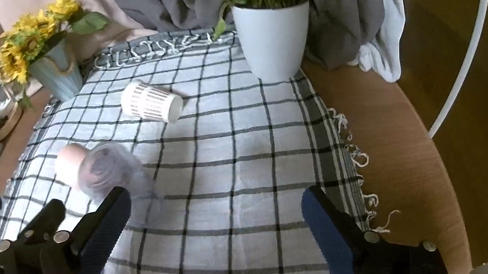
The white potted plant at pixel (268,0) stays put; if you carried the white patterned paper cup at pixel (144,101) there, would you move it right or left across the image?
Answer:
Right
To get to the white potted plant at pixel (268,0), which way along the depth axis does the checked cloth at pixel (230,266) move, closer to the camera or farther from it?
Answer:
Farther
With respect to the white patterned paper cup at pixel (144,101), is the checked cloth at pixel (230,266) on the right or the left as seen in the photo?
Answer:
Right
